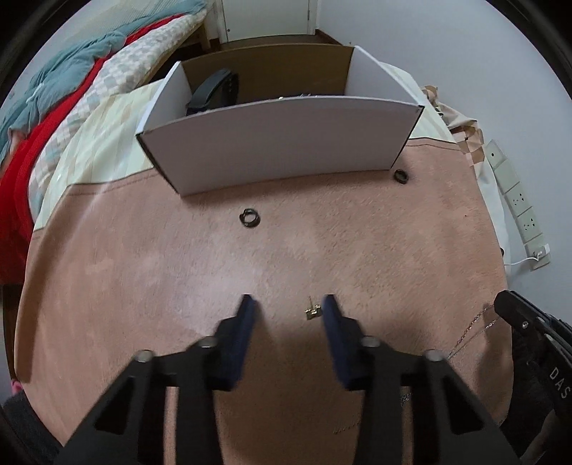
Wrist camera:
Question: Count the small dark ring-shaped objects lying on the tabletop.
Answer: Two

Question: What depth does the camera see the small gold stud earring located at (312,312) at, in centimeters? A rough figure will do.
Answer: 13cm

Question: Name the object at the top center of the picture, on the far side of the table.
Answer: It is an open box with pale sides.

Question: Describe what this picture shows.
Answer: A dark gripper reaches over a brown tabletop holding a tiny metallic item, two small dark rings, a thin chain and an open box, with fabrics and a wall socket strip in the background.

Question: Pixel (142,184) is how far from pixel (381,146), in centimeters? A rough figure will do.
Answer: 20cm

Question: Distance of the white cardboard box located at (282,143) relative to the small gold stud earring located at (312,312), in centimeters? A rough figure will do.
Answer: 10cm

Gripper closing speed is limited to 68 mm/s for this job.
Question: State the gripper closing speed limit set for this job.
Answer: The gripper closing speed limit is 68 mm/s.

